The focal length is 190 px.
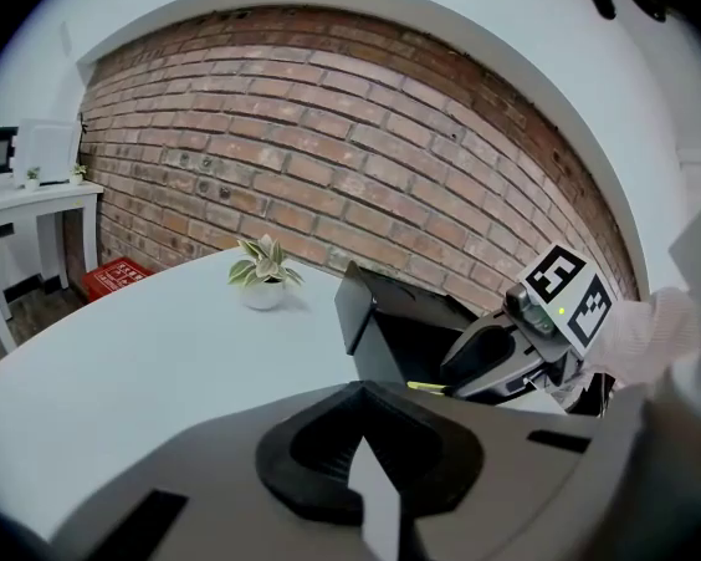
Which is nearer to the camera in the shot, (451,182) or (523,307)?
(523,307)

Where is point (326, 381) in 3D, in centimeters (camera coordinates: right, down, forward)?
(-2.5, 10.1, 17.4)

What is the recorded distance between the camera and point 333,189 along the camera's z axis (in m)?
0.40

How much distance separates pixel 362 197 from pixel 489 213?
13.07 inches

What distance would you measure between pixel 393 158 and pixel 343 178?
0.12 metres

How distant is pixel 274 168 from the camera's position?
388 mm

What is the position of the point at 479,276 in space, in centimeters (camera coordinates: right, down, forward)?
(35.6, -1.2, 45.6)

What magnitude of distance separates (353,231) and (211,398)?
1.301 ft

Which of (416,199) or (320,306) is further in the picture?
(416,199)

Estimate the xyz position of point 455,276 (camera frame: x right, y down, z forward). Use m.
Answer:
(0.280, -0.011, 0.459)

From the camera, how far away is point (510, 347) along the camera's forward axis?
14.8 cm

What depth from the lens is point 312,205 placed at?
414mm

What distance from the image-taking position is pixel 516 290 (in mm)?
155

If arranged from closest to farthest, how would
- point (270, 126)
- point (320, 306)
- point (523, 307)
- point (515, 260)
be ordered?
1. point (523, 307)
2. point (320, 306)
3. point (270, 126)
4. point (515, 260)

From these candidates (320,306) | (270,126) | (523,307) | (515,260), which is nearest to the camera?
(523,307)

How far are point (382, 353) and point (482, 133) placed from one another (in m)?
0.56

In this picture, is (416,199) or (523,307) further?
(416,199)

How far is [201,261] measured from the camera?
27.5 cm

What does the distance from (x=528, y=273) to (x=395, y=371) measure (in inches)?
6.90

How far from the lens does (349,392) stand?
0.09 meters

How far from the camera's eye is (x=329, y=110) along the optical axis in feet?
1.13

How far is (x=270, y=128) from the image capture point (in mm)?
357

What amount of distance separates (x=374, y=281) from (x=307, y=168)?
0.31m
